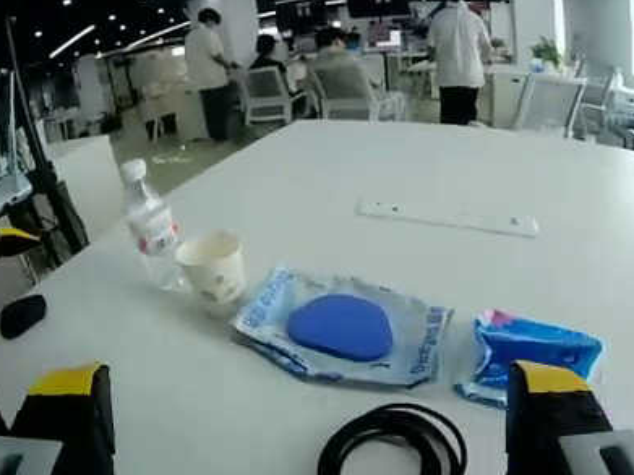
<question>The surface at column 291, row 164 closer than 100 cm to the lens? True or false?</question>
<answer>True.</answer>
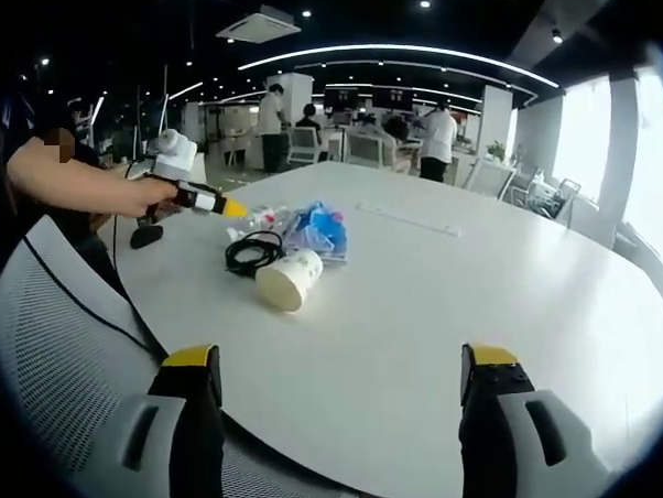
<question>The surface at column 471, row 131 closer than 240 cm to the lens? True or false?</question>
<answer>False.</answer>
